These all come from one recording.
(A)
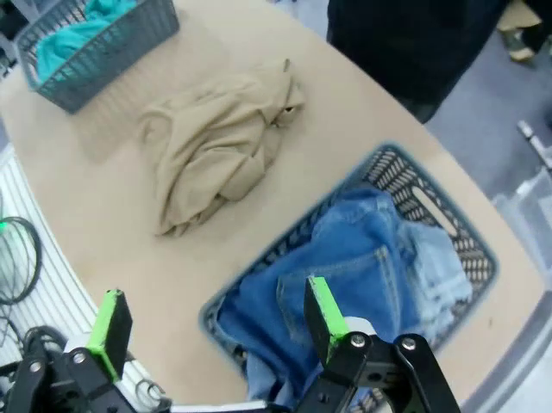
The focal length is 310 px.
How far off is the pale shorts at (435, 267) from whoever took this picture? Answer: 0.334 meters
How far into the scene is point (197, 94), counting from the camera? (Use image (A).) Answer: 0.433 meters
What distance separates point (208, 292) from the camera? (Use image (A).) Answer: 0.436 meters
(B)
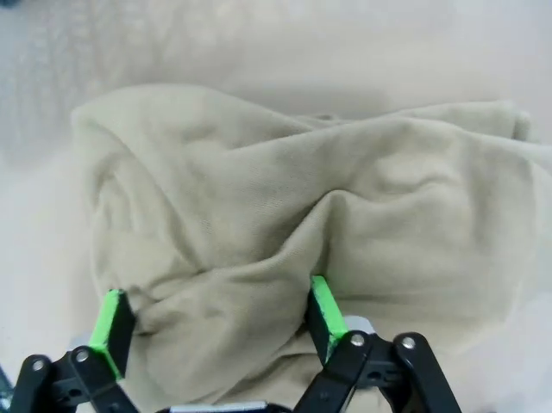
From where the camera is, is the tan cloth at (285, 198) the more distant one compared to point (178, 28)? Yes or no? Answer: no
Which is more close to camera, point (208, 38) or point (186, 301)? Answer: point (186, 301)
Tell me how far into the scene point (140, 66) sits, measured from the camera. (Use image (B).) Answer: 0.148 meters
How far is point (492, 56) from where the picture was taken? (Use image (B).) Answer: 0.138 meters
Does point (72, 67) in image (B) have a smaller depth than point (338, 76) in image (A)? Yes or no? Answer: yes
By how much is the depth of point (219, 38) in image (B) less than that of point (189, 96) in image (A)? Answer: 0.284 meters
